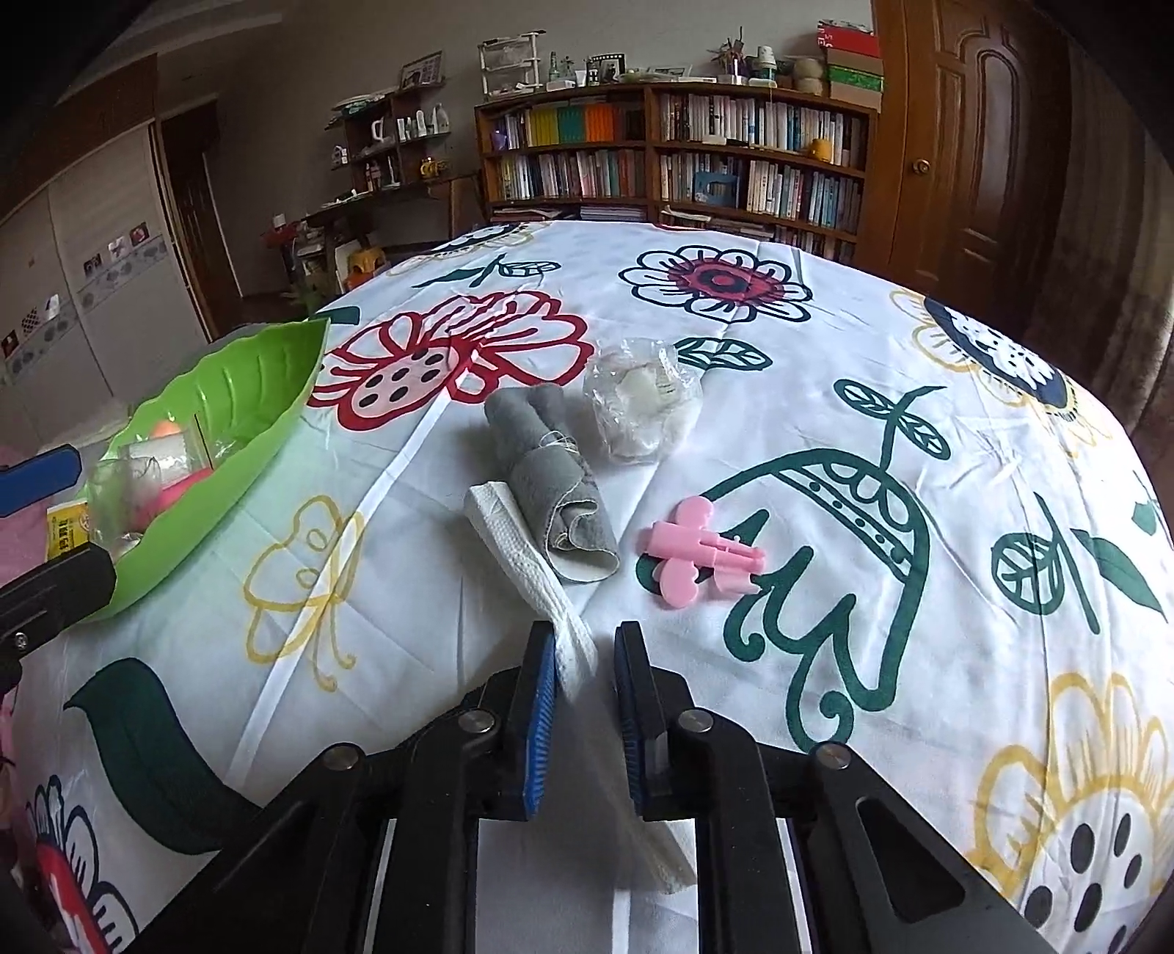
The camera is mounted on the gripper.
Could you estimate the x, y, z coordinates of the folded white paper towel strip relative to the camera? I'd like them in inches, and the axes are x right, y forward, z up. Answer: (-0.8, 5.4, -0.4)
